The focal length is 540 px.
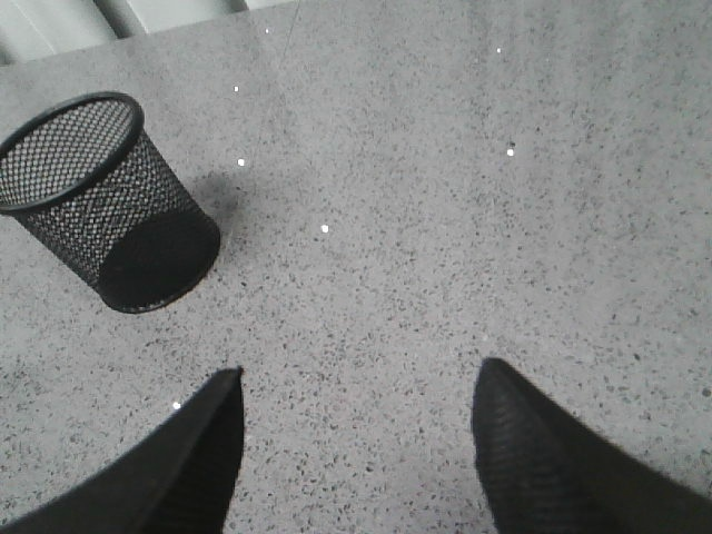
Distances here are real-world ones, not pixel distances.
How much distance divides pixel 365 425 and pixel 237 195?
7.69 inches

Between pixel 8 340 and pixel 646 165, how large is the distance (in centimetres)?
39.0

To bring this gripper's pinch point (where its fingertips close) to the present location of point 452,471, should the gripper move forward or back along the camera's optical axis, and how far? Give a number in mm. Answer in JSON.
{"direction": "forward", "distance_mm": 106}

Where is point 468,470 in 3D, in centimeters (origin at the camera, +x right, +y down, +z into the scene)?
(4.4, 8.7, 22.2)

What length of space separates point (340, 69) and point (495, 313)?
264 mm

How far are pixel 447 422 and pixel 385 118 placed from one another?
22.6 cm

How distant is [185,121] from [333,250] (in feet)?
0.71

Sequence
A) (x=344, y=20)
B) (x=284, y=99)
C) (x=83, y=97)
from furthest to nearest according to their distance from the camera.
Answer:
1. (x=344, y=20)
2. (x=284, y=99)
3. (x=83, y=97)

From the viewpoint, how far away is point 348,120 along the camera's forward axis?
0.40m

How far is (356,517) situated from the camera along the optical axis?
0.22 m

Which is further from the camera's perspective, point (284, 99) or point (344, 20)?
point (344, 20)

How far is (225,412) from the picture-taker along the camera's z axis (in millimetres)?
96

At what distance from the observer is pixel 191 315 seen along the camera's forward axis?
31.5 cm

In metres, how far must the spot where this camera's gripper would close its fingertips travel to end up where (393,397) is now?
0.14

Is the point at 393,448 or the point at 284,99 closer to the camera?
the point at 393,448

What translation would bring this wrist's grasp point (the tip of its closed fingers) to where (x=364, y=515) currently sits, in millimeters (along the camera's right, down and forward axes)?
(1, 73, 104)

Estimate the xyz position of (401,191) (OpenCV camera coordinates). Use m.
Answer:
(0.025, -0.039, 0.334)

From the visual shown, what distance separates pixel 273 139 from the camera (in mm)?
405

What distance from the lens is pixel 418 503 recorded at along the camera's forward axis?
8.63 inches

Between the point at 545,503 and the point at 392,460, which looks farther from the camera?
the point at 392,460

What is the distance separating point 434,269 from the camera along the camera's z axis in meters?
0.29

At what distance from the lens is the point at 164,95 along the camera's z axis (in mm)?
490

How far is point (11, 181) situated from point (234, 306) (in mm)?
134

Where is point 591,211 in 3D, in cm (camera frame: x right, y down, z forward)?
(12.1, -2.3, 28.7)

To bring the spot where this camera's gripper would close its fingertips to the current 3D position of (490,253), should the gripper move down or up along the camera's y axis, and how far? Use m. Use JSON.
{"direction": "up", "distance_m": 0.033}

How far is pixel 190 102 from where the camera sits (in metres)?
0.47

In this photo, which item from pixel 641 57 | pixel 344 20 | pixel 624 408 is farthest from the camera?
pixel 344 20
